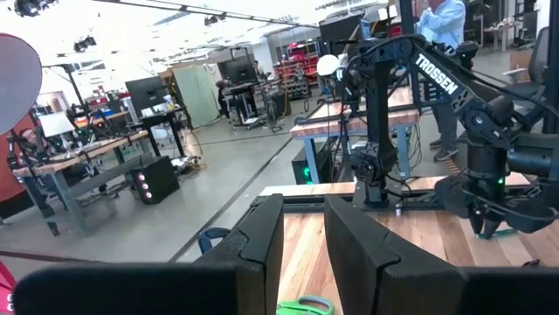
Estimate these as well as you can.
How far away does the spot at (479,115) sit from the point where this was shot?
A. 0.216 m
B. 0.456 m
B. 0.456 m
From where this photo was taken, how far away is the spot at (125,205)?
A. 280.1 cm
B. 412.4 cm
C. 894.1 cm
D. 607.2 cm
B. 412.4 cm
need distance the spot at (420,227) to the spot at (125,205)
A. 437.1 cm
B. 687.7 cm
A. 437.1 cm
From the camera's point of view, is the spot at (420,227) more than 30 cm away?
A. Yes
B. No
A. Yes
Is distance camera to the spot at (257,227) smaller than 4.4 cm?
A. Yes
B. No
B. No
